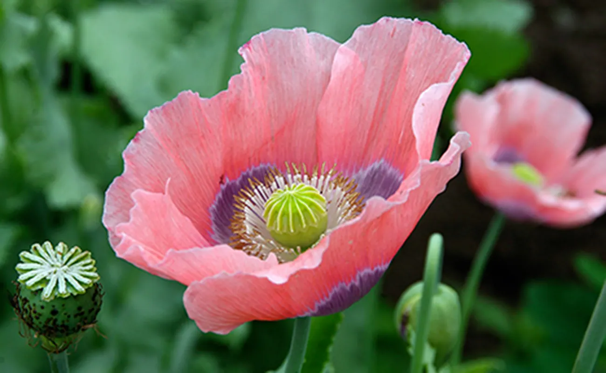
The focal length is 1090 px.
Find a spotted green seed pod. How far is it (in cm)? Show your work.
Location: (58, 294)
Edge pixels: (56, 245), (58, 351)
Apparent size = sqrt((58 - 56)^2 + (351 - 245)^2) = 106 px
Real size: about 2.4 cm
Depth = focal length * real size / apparent size = 1090 * 2.4 / 106 = 24.7 cm
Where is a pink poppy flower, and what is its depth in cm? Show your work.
Location: (303, 130)
Edge pixels: (139, 266), (466, 54)
Apparent size = sqrt((466 - 139)^2 + (266 - 54)^2) = 390 px
Real size: about 10.3 cm
Depth = focal length * real size / apparent size = 1090 * 10.3 / 390 = 28.8 cm
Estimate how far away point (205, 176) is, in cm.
29.8
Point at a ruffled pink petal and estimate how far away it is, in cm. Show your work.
Location: (324, 259)
Edge pixels: (200, 328), (467, 145)
Apparent size = sqrt((467 - 200)^2 + (328 - 145)^2) = 324 px
Real size: about 7.5 cm
Depth = focal length * real size / apparent size = 1090 * 7.5 / 324 = 25.2 cm
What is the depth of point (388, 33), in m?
0.290
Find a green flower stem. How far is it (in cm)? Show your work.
Location: (476, 280)
Edge pixels: (452, 365), (497, 212)
Apparent size = sqrt((497 - 452)^2 + (365 - 212)^2) = 159 px
Real size: about 6.4 cm
Depth = focal length * real size / apparent size = 1090 * 6.4 / 159 = 43.9 cm
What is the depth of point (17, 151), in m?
0.534
